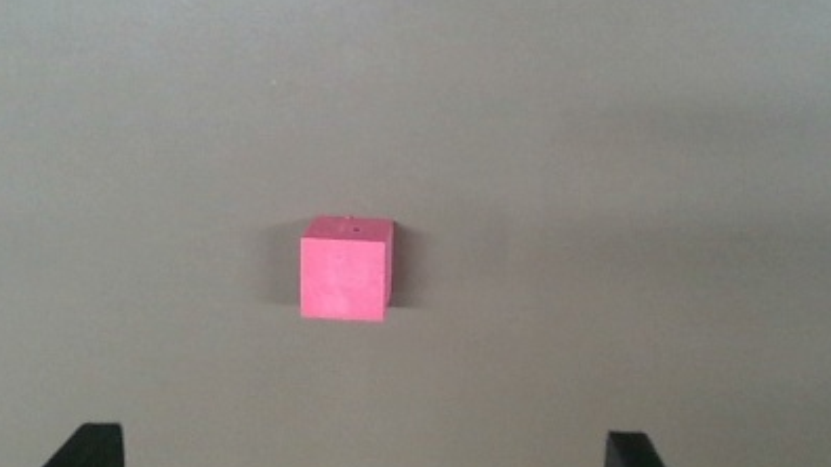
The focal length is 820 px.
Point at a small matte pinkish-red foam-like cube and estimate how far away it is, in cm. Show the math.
Location: (348, 249)
Edges: (347, 217), (347, 318)
Span in the image = 318 - 217 = 101 px
Real span ~ 7.4 cm
Distance = focal length * real span / span in the image = 820 * 7.4 / 101 = 60.1 cm
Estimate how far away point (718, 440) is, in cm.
64.4
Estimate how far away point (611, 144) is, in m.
0.605
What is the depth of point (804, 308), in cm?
62.0
